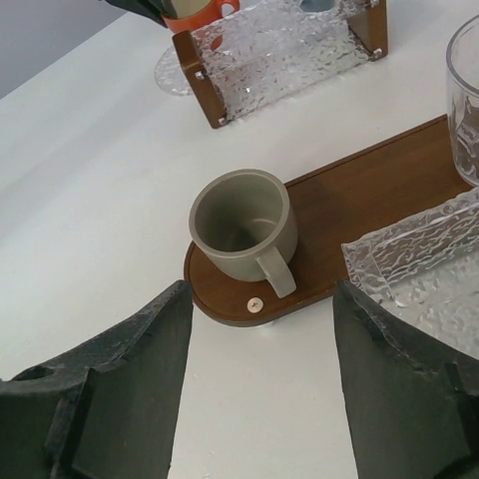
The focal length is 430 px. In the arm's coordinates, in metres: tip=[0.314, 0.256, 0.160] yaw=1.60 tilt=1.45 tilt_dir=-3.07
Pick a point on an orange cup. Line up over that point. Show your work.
Orange cup: pixel (195, 19)
Going straight down, the gripper lands at: (334, 388)
Gap right in the picture ≈ -0.106 m
Gap up in the picture ≈ 0.365 m
Picture right, in the arm's axes = (cos(yaw), sin(yaw)) = (cos(1.60), sin(1.60)) = (-0.029, 1.000)
Picture up, in the arm's axes = (-sin(yaw), cos(yaw)) = (-1.000, -0.029)
Move = gap right × picture right + gap up × picture up = -0.106 × (-0.029, 1.000) + 0.365 × (-1.000, -0.029) = (-0.362, -0.117) m
Target = tip + move = (0.314, 0.256) + (-0.362, -0.117) = (-0.048, 0.139) m
Distance to move = √((-0.362)² + (-0.117)²) = 0.380 m
Lined up before the move (within 0.02 m)? 0.380 ≥ 0.02, so no
